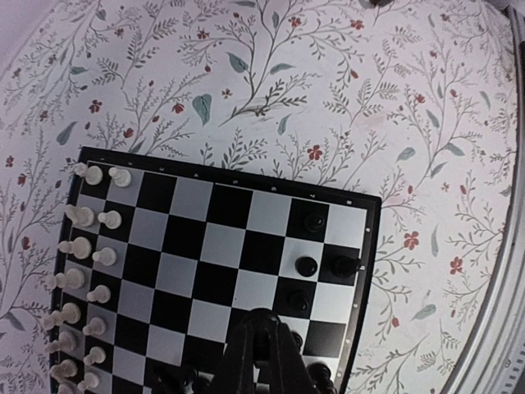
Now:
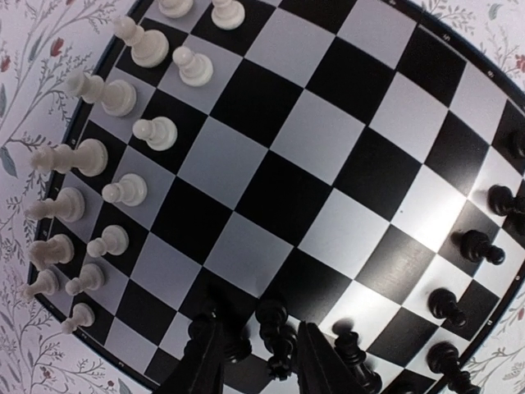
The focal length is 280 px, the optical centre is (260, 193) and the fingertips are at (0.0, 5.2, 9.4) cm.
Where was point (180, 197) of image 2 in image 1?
[122, 323]
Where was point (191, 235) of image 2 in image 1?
[134, 341]
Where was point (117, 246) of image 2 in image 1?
[99, 357]
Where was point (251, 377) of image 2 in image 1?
out of view
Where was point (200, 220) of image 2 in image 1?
[136, 332]
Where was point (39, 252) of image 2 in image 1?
[57, 371]
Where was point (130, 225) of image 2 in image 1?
[103, 344]
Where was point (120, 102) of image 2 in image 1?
[77, 280]
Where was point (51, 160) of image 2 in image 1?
[52, 320]
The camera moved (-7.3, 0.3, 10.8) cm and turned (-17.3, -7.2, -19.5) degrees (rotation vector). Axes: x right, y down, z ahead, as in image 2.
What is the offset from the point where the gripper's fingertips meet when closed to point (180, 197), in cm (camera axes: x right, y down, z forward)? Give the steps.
In image 1: (122, 323)
Lens distortion: too large to triangulate
Estimated depth ≈ 12.7 cm
Right of the camera = (x - centre x) × depth / focal length = (180 - 260) × 12.7 / 280 = -3.6 cm
Down from the camera = (y - centre y) × depth / focal length = (197 - 193) × 12.7 / 280 = 0.2 cm
From the fingertips = (right, down, depth) - fingertips = (-3.6, 0.2, 12.7) - (0.0, 5.2, 9.4) = (-3.6, -5.0, 3.3) cm
Between the fingers? no
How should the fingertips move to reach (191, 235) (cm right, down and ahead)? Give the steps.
In image 1: (134, 341)
Lens distortion: too large to triangulate
Estimated depth ≈ 12.9 cm
Right of the camera = (x - centre x) × depth / focal length = (191 - 260) × 12.9 / 280 = -3.2 cm
Down from the camera = (y - centre y) × depth / focal length = (235 - 193) × 12.9 / 280 = 1.9 cm
From the fingertips = (right, down, depth) - fingertips = (-3.2, 1.9, 12.9) - (0.0, 5.2, 9.4) = (-3.2, -3.3, 3.5) cm
Between the fingers? no
